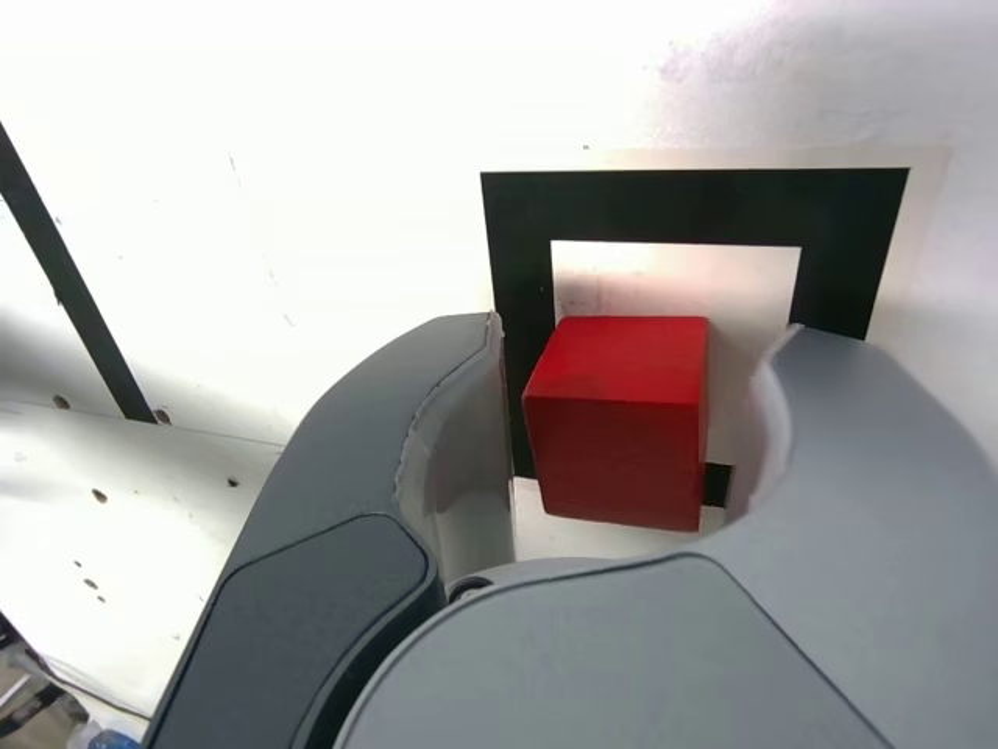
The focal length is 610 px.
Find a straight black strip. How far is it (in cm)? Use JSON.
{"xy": [84, 323], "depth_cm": 25.0}
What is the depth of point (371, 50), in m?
0.151
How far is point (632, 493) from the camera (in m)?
0.150
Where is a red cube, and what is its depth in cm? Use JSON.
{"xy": [615, 397], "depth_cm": 13.9}
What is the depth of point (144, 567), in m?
0.361
